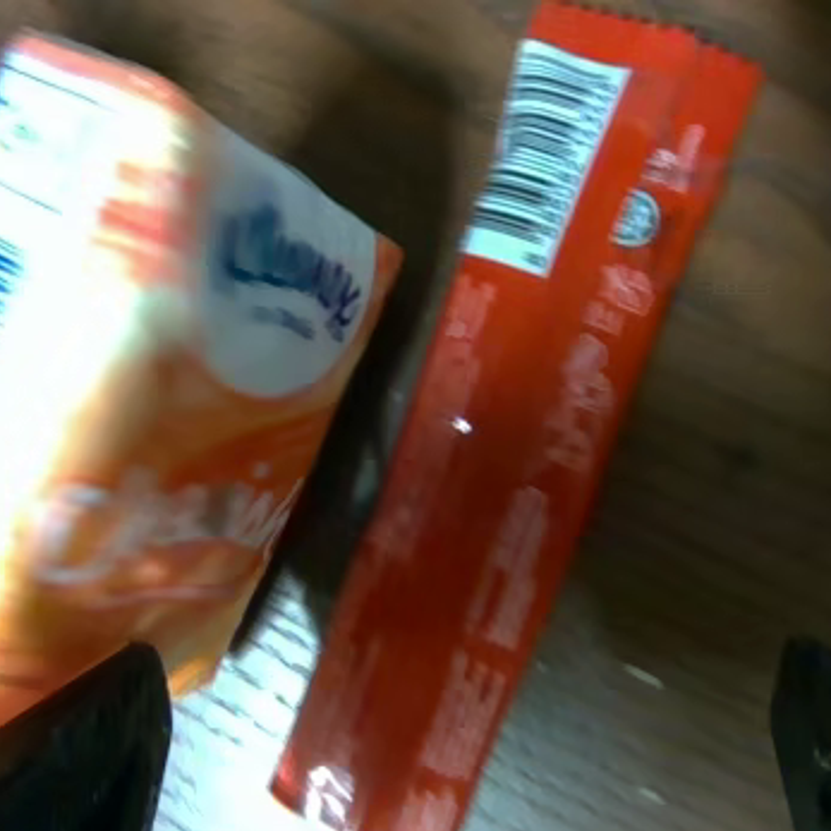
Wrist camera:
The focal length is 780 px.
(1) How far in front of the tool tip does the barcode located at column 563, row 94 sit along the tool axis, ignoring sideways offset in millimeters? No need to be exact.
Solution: 45
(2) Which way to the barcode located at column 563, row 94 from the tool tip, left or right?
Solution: right
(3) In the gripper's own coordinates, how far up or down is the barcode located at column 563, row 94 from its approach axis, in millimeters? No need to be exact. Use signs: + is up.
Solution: 68
